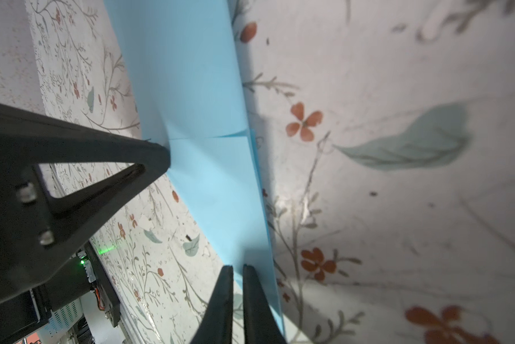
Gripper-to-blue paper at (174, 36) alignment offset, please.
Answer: Left 3.0 cm; up 9.9 cm.
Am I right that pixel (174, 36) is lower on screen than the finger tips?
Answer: No.
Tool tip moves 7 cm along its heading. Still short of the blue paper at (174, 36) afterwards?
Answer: No.
